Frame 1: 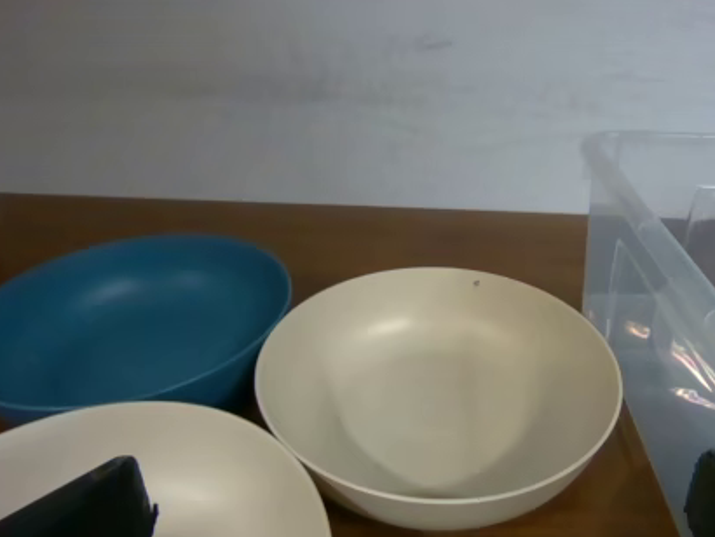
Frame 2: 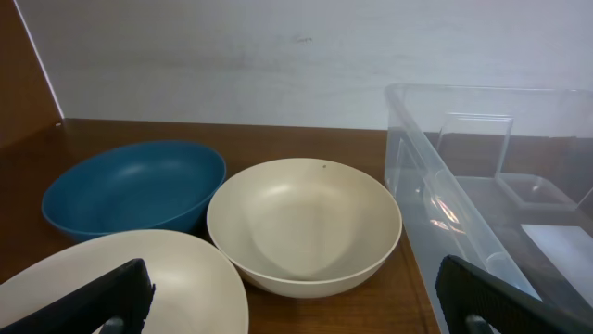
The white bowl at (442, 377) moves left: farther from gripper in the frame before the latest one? no
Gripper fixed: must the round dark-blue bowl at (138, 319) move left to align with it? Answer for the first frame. no
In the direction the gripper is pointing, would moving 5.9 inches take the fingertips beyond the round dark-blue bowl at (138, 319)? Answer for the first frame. no
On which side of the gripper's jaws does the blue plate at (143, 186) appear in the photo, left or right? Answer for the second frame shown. left
